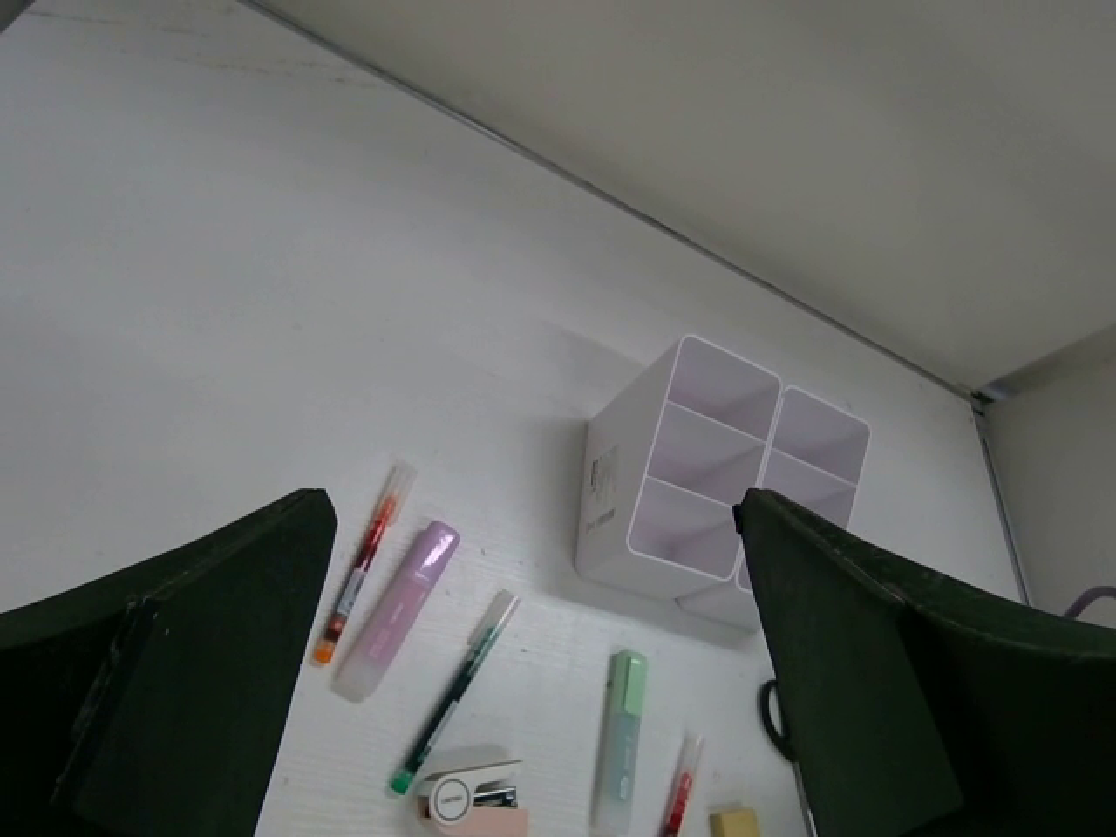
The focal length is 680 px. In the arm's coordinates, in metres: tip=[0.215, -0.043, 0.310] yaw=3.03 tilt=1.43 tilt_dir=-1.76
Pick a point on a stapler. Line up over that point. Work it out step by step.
Stapler: at (475, 801)
Where the gripper would land: (294, 698)
Gap right in the image ≈ 0.107 m
Gap up in the image ≈ -0.051 m
Image right, in the arm's axes = (cos(yaw), sin(yaw)) = (cos(3.03), sin(3.03)) = (-0.994, 0.111)
Image up, in the arm's axes = (-sin(yaw), cos(yaw)) = (-0.111, -0.994)
Move = gap right × image right + gap up × image up = 0.107 × (-0.994, 0.111) + (-0.051) × (-0.111, -0.994) = (-0.101, 0.063) m
Goal = tip + move = (0.215, -0.043) + (-0.101, 0.063) = (0.114, 0.020) m
Distance to move = √((-0.101)² + 0.063²) = 0.119 m
Lined up before moving (within 0.02 m)? 0.119 ≥ 0.02, so no
